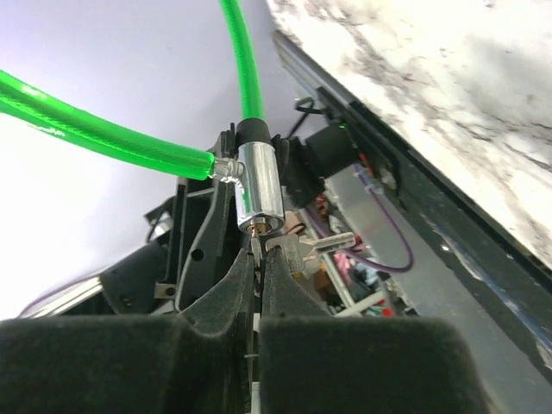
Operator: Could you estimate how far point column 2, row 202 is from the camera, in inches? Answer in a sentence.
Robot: From the lens, point column 2, row 202 is about 24.6 inches away.
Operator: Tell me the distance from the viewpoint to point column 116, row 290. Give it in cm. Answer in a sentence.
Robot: In camera coordinates, point column 116, row 290 has a depth of 28.0 centimeters.
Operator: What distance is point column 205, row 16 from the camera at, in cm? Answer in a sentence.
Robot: In camera coordinates, point column 205, row 16 has a depth of 55.2 centimeters.
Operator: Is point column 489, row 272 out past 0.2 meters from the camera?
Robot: yes
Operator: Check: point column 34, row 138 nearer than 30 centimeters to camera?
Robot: no
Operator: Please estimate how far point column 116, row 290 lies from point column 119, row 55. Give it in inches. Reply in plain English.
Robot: Straight-line distance, point column 116, row 290 to point column 119, row 55: 17.1 inches.
